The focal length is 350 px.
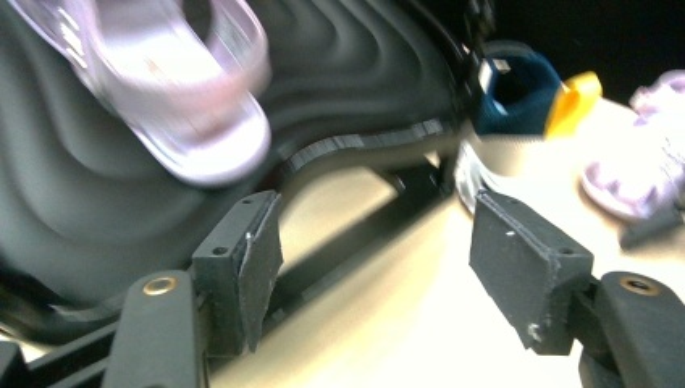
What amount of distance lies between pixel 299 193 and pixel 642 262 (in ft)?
0.868

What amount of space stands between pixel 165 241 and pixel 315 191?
172 mm

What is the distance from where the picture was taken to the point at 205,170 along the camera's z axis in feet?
0.518

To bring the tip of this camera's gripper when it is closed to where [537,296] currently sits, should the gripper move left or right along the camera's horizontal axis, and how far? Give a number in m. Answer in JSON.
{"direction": "right", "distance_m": 0.031}

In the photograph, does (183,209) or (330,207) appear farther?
(330,207)

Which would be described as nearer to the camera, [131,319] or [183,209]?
[131,319]

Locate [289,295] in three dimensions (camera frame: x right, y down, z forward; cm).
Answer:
(-3.6, 6.8, 23.7)

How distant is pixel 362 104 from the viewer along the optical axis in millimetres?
199

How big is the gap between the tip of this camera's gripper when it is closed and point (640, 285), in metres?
0.068

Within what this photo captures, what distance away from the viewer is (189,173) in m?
0.158

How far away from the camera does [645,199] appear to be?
0.948ft

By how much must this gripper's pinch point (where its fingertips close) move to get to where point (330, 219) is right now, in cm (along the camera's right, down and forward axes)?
(-2.0, 1.3, 17.6)

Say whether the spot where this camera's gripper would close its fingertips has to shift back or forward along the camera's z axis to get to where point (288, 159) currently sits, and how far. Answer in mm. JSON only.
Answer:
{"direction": "forward", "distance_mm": 52}

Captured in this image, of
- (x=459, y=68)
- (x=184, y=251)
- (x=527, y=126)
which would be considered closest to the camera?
(x=184, y=251)

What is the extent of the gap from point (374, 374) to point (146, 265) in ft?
0.474

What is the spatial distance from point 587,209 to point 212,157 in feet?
0.982

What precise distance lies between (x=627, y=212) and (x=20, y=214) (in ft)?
1.295

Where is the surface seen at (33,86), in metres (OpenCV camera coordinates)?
(-0.149, -0.052, 0.168)

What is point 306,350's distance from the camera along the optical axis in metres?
0.222

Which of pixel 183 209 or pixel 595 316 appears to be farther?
pixel 183 209

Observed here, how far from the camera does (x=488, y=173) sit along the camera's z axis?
295 millimetres

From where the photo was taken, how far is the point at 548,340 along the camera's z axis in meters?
0.074

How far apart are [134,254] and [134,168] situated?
0.135ft

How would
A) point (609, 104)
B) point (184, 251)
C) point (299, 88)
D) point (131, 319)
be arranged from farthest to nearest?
point (609, 104) > point (299, 88) > point (184, 251) > point (131, 319)

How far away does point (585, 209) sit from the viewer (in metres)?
0.294

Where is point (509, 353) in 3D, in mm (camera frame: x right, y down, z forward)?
(104, 99, 218)

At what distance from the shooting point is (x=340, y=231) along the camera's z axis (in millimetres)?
271
